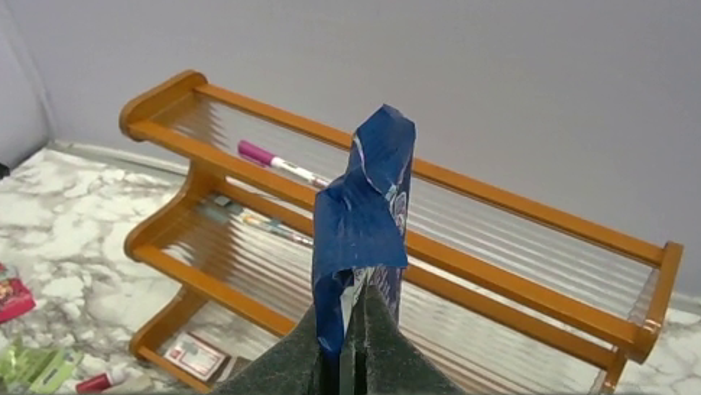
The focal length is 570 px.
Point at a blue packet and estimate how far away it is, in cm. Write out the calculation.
Position in the image: (362, 211)
Edges: (314, 230), (403, 236)
Size in pixels = √((403 − 314)² + (236 − 230)²) = 89 px
Real size ≈ 2.1 cm
Distance = focal length × real size ÷ size in pixels = 570 × 2.1 ÷ 89 = 13.4 cm
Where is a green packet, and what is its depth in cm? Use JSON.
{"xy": [28, 371], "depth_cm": 65.0}
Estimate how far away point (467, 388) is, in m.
0.670
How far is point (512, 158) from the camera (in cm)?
75.2
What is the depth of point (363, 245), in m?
0.126
